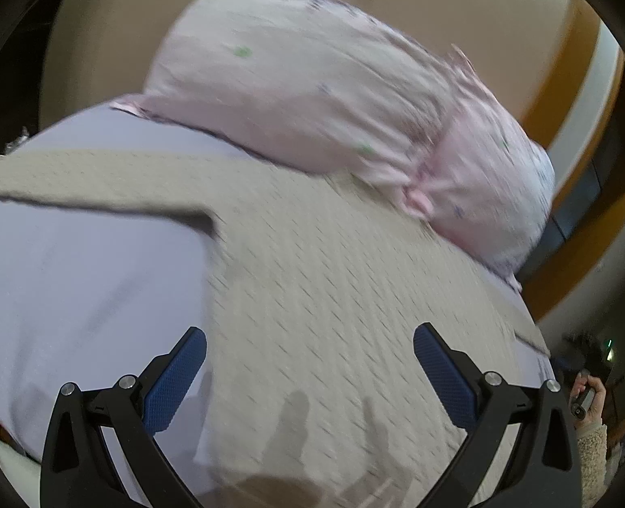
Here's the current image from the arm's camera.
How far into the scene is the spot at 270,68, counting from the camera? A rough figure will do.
About 27cm from the camera.

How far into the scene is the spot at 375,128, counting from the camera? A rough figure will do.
About 33cm from the camera.

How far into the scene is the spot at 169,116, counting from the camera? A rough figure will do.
About 29cm from the camera.

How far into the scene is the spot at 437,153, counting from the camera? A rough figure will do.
About 41cm from the camera.

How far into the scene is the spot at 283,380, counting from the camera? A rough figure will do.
About 15cm from the camera.

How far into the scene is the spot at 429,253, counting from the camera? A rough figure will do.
About 39cm from the camera.

